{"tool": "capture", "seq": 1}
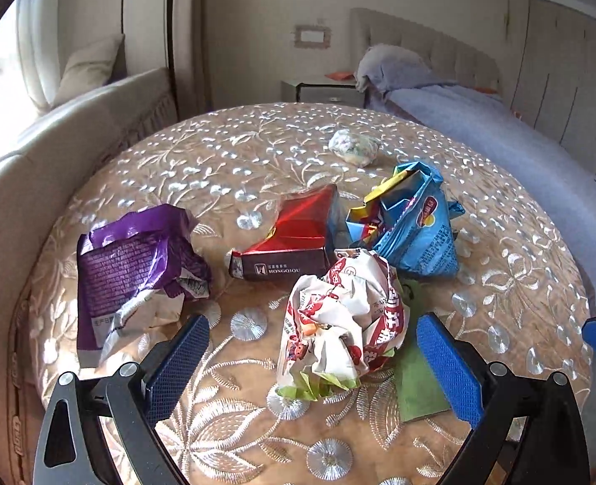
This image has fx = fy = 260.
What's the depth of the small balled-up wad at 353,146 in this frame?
0.291 metres
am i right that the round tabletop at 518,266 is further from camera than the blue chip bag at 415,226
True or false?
True
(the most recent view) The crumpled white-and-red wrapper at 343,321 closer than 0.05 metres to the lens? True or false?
False
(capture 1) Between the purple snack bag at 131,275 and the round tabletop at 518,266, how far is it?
0.335 metres
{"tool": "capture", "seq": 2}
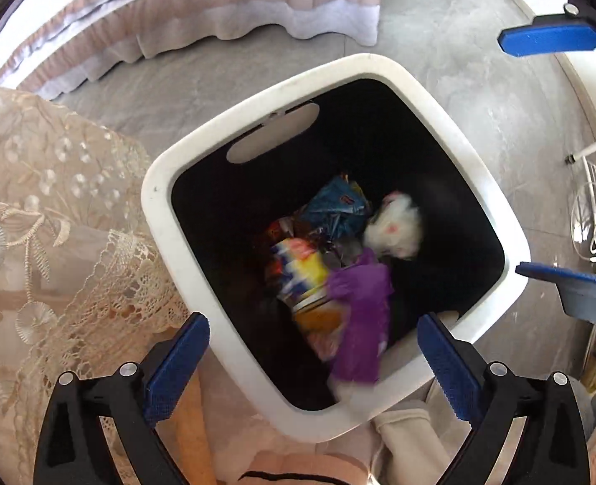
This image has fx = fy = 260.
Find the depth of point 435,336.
0.086 metres
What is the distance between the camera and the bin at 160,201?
0.139 metres
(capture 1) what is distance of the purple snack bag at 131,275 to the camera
0.131 metres
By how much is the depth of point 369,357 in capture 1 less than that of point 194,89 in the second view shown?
0.377 metres
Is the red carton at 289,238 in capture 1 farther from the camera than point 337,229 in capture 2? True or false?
False
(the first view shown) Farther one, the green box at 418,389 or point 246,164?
Point 246,164
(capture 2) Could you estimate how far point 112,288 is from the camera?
0.104 metres
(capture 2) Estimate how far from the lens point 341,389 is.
0.127 metres
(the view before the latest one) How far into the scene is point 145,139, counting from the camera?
0.400 metres
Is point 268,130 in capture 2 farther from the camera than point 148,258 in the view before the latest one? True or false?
True
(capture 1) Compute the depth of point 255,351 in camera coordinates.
0.144 metres
